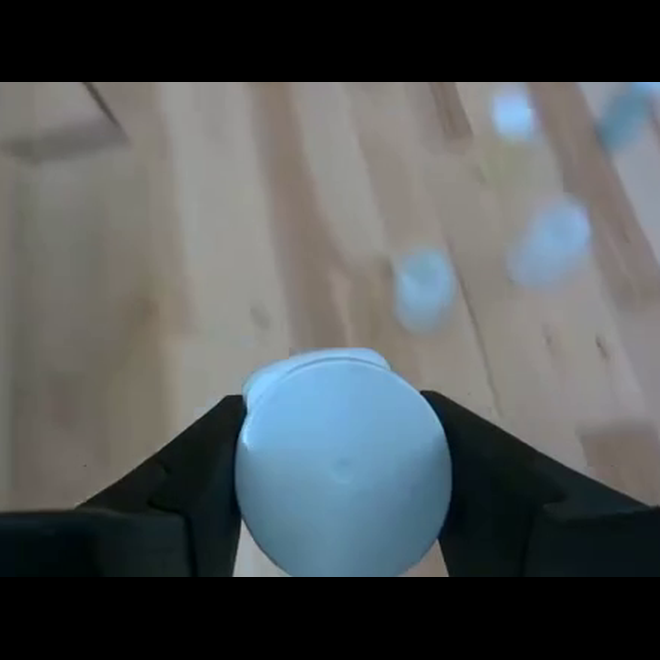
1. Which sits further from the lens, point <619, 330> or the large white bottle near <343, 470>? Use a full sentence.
In this photo, of the large white bottle near <343, 470> and point <619, 330>, the more distant one is point <619, 330>.
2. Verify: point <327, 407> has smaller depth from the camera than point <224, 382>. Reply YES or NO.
YES.
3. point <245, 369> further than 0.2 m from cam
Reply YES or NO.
YES.
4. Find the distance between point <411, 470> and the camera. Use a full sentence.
Relative to the camera, point <411, 470> sits at a depth of 0.087 m.
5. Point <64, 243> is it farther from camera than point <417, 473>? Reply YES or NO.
YES.
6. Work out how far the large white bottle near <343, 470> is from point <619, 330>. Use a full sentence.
A string stretched from the large white bottle near <343, 470> to point <619, 330> would measure 0.324 m.
